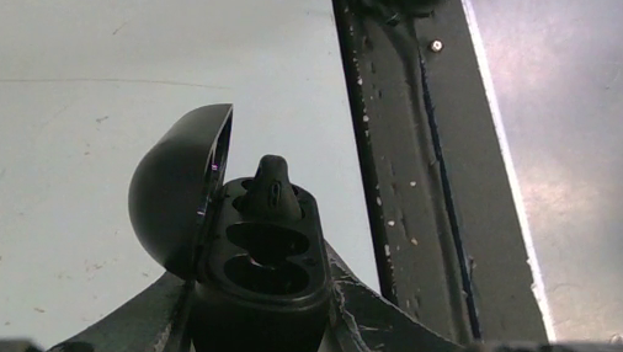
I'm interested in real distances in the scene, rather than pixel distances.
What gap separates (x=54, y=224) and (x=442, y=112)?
0.993 ft

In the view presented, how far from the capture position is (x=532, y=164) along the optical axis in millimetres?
455

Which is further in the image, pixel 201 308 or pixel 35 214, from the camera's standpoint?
pixel 35 214

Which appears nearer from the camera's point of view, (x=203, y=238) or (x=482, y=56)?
(x=203, y=238)

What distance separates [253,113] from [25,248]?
0.176m

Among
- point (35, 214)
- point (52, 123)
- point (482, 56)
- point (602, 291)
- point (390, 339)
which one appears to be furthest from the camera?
point (482, 56)

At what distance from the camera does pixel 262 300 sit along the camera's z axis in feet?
0.297

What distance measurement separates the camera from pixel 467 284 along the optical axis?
0.390 metres

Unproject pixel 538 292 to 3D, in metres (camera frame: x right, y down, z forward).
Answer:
(0.170, 0.088, 0.412)

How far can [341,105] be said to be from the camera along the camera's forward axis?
41.4 centimetres

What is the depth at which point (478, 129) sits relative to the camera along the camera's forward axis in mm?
446

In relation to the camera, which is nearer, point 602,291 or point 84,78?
point 84,78

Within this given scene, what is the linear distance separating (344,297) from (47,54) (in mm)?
326

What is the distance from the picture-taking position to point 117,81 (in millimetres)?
357

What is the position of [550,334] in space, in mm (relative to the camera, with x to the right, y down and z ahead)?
(175, 117, 402)

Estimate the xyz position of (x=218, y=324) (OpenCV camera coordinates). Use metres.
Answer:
(-0.015, 0.024, 0.085)

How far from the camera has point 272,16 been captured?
1.383 feet

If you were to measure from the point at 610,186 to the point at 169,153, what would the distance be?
0.477m

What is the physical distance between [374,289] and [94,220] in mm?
191

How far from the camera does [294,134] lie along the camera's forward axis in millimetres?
390

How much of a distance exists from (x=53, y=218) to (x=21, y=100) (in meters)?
0.083

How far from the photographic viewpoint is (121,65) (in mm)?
362

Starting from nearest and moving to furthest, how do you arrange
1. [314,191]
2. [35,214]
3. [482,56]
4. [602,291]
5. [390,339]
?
[390,339] < [35,214] < [314,191] < [602,291] < [482,56]
